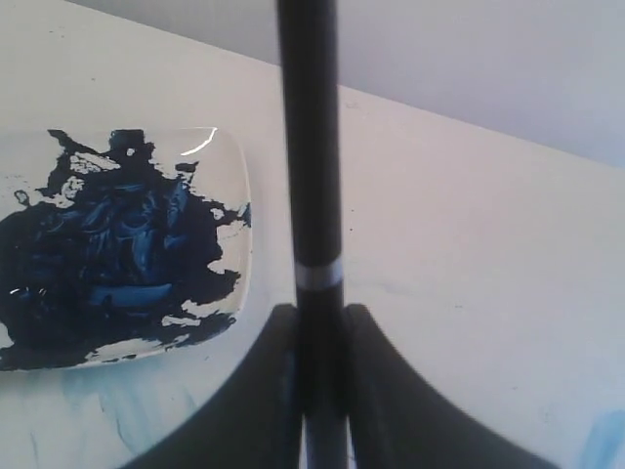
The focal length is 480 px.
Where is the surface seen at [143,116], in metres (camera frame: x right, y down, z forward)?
(-0.181, -0.103, 0.518)

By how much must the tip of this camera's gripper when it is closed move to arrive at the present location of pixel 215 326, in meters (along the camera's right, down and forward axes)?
(-0.067, 0.043, 0.206)

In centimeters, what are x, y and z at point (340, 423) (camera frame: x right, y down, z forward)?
(0.6, 4.4, 10.3)

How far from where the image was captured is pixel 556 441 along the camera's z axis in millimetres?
313

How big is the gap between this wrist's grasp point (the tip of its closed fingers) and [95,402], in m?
0.25

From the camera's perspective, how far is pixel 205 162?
464mm

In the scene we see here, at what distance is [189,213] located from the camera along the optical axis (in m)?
0.42

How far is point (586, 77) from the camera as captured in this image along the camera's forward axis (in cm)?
52.7

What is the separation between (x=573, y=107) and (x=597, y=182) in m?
0.11

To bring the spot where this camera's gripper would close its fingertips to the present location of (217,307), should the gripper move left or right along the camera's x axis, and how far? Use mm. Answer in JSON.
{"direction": "left", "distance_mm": 70}

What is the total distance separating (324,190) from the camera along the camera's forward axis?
0.275ft

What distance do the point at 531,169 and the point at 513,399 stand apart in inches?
10.20

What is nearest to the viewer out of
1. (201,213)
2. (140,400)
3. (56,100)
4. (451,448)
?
(451,448)

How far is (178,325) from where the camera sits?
34.0cm

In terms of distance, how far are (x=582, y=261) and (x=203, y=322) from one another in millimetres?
322

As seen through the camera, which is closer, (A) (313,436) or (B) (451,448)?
(B) (451,448)

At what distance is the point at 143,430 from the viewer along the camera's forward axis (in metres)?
0.30

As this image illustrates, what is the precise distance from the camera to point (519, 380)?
34.0 cm

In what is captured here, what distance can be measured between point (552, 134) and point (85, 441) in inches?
22.20

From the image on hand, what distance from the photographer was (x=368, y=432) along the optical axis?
0.244 feet

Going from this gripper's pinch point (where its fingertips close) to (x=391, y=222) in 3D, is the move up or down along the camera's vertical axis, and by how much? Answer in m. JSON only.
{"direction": "up", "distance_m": 0.026}

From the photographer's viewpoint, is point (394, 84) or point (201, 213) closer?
point (201, 213)

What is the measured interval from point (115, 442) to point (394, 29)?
0.51 m

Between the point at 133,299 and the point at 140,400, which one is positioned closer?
the point at 140,400

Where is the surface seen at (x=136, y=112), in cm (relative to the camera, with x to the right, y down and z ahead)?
(-18.9, -10.8, 52.2)

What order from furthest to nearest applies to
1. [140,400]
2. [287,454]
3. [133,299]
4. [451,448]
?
[133,299] → [140,400] → [287,454] → [451,448]

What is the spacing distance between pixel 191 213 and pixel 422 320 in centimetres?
21.2
